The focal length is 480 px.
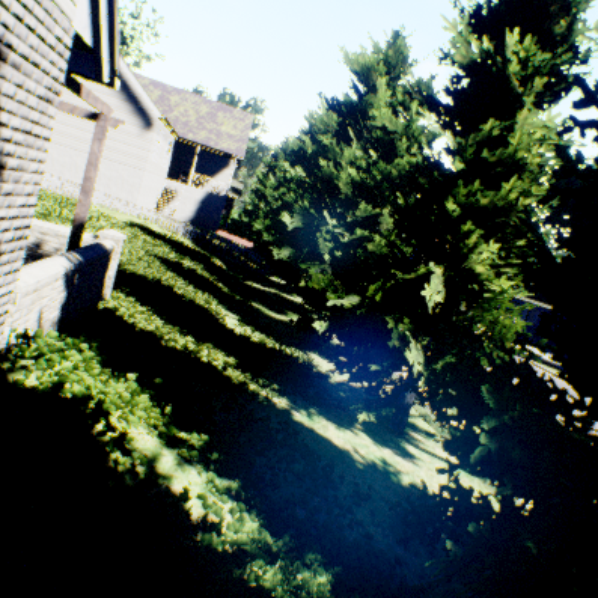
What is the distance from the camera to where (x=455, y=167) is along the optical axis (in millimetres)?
8763

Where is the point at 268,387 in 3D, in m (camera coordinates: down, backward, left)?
(1.76, -9.65, 0.56)

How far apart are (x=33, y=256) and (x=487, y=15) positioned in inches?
391

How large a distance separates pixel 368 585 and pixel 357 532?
1112 mm

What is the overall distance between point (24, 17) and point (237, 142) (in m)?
38.4

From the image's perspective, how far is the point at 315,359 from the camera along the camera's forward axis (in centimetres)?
1455

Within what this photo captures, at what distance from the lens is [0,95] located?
13.1 ft

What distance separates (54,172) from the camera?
95.2 ft

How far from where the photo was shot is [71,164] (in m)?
29.1

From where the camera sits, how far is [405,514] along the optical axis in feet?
18.2

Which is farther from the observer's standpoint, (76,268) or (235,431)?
(76,268)

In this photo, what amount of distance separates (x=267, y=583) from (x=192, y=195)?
38.5m

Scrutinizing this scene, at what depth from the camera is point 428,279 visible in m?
9.55

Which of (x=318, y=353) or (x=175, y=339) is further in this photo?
(x=318, y=353)

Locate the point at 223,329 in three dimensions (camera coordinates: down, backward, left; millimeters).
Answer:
(865, -13992, 2100)

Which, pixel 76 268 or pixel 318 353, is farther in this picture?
pixel 318 353

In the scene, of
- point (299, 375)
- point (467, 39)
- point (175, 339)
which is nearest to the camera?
point (467, 39)

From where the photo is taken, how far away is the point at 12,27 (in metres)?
3.88

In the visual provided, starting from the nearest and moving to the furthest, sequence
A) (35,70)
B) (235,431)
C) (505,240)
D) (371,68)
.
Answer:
(35,70) < (235,431) < (505,240) < (371,68)

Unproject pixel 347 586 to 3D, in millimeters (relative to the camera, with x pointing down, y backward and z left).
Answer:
(2646, -4444, -457)

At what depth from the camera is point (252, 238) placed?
55.7 metres

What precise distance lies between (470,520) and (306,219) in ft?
53.4

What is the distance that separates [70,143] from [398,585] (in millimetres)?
30178
